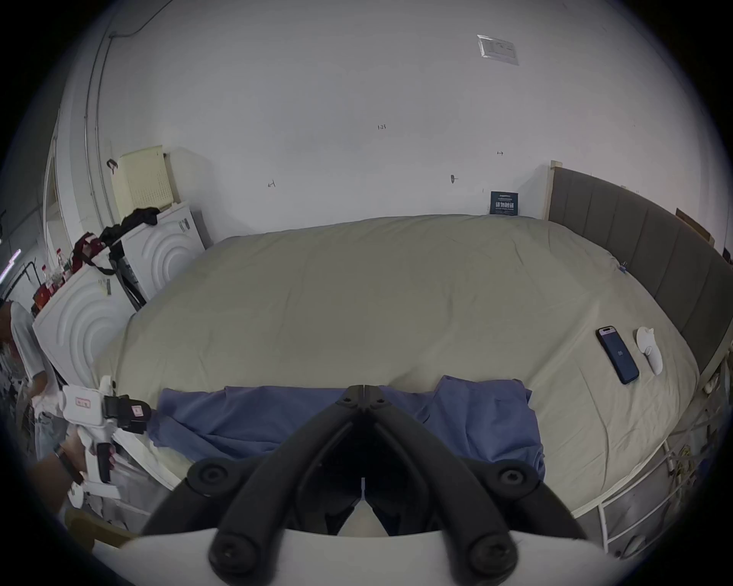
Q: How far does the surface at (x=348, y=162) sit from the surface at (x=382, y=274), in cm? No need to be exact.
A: 73 cm
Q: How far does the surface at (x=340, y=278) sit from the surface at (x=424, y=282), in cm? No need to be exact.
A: 22 cm
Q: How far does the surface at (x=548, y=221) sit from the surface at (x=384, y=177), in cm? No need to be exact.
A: 89 cm
